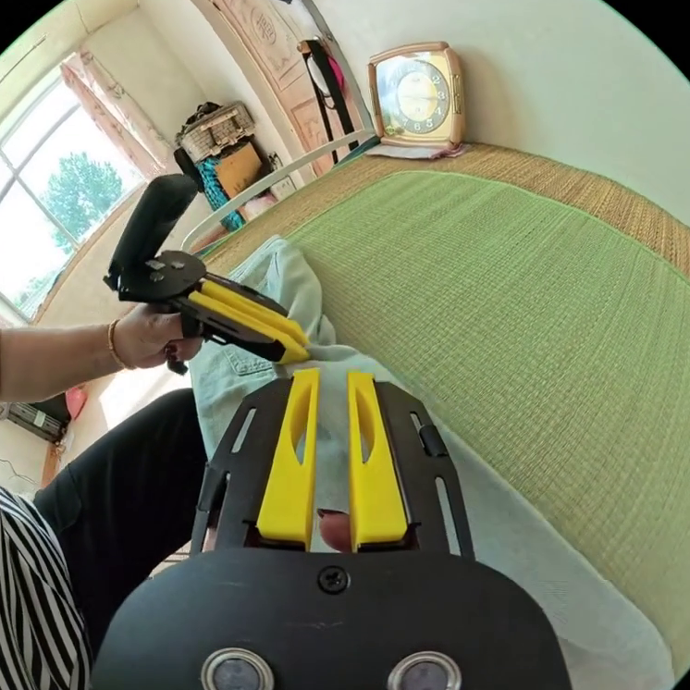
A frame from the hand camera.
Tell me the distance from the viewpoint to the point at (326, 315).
36.1 cm
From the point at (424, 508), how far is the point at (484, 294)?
29.3 cm
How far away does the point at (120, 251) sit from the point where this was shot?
16.2 cm
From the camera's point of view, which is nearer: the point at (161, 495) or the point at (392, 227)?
the point at (161, 495)
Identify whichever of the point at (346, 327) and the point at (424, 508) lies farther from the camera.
the point at (346, 327)
